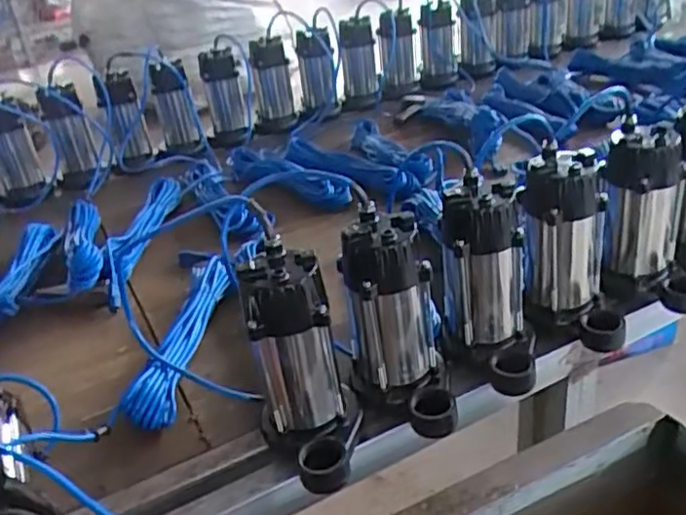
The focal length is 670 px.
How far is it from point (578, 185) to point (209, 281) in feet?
1.929

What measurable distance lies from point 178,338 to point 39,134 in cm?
89.7

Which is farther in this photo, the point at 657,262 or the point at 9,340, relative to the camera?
the point at 9,340

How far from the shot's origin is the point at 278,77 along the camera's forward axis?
5.795 feet

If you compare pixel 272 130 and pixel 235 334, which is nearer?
pixel 235 334

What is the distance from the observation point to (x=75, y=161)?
65.73 inches

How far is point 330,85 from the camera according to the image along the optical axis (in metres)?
1.753

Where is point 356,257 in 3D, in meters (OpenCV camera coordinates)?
(0.015, -0.001, 0.748)

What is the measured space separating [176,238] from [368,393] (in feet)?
1.910

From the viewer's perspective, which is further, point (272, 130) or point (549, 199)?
point (272, 130)

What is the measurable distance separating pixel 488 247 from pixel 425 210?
0.451 meters

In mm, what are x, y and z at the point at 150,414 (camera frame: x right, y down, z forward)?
(-248, 202, 861)

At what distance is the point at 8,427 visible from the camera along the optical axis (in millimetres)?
791

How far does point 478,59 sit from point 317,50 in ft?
1.926

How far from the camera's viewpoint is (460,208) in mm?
831

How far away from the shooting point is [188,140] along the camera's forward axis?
5.884 ft

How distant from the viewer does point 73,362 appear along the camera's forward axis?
103.8 centimetres

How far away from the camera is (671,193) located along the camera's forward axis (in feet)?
2.975

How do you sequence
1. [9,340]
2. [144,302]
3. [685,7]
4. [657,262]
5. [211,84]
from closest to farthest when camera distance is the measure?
1. [657,262]
2. [9,340]
3. [144,302]
4. [211,84]
5. [685,7]

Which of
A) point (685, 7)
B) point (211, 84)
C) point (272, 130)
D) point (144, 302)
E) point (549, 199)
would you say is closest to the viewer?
point (549, 199)

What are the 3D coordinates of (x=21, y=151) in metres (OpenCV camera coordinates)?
(-0.754, -0.248, 1.566)

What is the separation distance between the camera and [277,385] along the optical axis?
755 millimetres

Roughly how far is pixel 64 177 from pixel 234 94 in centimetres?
49.6
